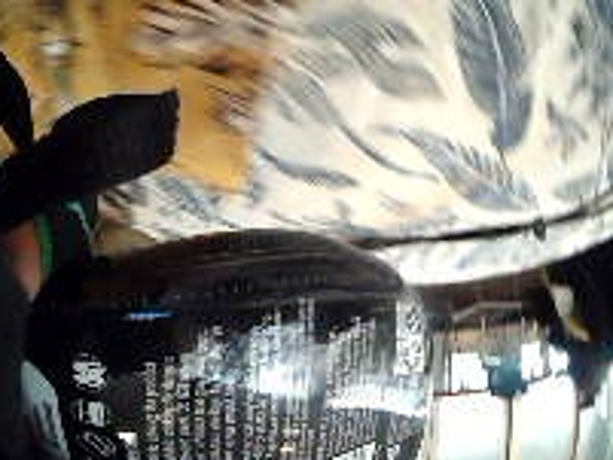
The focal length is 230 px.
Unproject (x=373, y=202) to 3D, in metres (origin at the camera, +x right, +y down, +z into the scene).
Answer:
(0.041, -0.017, 0.137)

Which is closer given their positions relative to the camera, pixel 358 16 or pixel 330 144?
pixel 358 16

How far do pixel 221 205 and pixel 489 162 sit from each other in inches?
6.98

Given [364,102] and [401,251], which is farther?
[401,251]

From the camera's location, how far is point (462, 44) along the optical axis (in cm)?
5.5

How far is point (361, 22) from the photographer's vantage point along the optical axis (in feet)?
0.199

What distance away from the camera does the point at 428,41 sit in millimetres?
59

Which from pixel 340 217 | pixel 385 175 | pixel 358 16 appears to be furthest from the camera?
pixel 340 217

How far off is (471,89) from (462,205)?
7.4 cm

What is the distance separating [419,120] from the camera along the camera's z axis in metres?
0.087

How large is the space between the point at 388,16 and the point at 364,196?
0.096 meters

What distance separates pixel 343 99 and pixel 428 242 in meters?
0.123

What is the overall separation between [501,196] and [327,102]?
11.5 centimetres

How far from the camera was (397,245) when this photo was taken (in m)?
0.170

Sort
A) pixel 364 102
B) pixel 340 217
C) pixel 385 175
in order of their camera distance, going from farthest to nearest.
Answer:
pixel 340 217 → pixel 385 175 → pixel 364 102

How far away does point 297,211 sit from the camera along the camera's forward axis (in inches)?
6.28

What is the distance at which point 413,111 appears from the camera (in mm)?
84

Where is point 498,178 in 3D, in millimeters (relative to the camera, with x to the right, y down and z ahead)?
(105, -27, 98)

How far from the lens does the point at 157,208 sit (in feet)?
0.655

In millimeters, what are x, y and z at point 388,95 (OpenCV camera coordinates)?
(33, -56, 82)

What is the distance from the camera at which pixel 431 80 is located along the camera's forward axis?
71 millimetres

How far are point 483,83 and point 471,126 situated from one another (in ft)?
0.070

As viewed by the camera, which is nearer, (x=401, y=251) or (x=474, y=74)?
(x=474, y=74)
